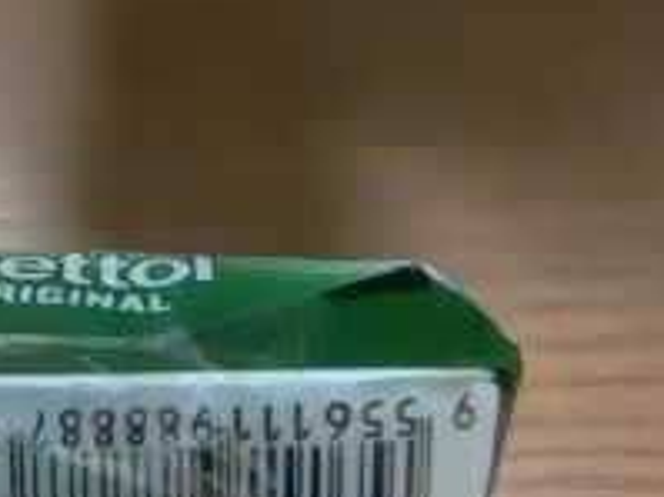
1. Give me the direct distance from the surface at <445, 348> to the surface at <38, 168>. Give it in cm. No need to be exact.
The distance is about 10 cm.
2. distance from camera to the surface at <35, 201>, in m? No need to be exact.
Estimated at 0.16 m.
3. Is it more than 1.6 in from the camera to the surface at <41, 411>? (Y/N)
Y
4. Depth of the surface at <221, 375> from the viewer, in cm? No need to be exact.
Close to 6 cm.
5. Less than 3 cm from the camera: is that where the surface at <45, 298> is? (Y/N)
N
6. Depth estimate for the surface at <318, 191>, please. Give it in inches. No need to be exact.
Somewhere near 6 in.
